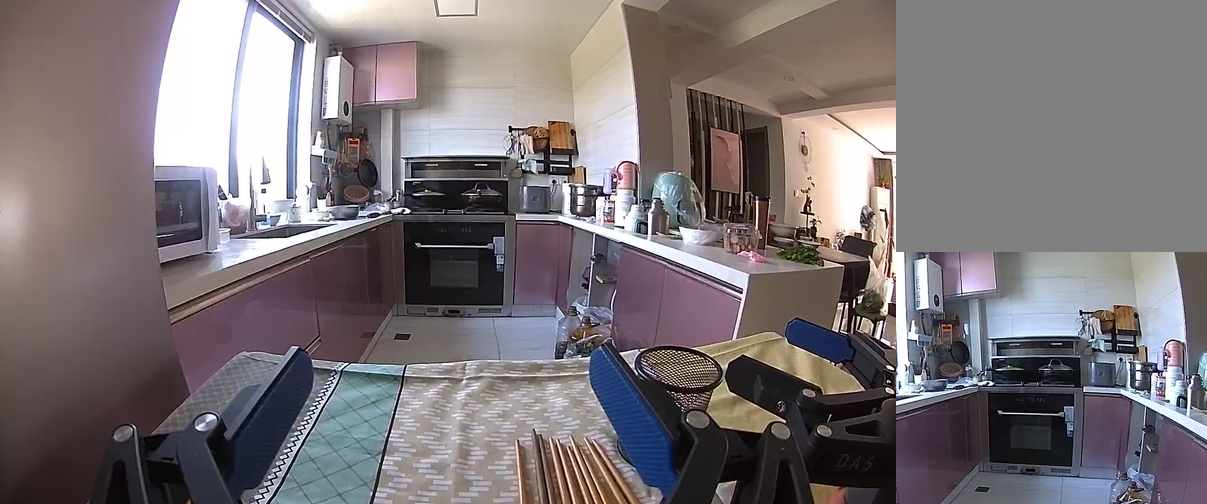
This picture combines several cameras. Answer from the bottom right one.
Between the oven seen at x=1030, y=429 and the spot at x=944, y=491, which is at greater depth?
the oven seen at x=1030, y=429
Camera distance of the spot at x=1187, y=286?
5.7 ft
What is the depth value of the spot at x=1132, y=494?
5.0 ft
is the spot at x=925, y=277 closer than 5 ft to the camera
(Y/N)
N
